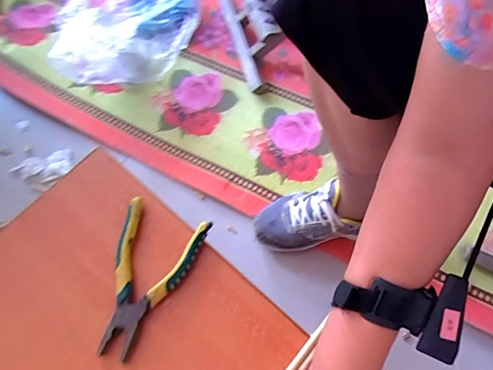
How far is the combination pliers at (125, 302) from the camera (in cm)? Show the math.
Opposite edges: (210, 221), (98, 355)
Physical span parallel to the image plane ≈ 20.2 cm
Span in pixels = √((210 − 98)² + (355 − 221)²) = 175 px
Focal length ≈ 390 px
Depth = focal length × physical span / span in pixels = 390 × 20.2 / 175 = 45.0 cm
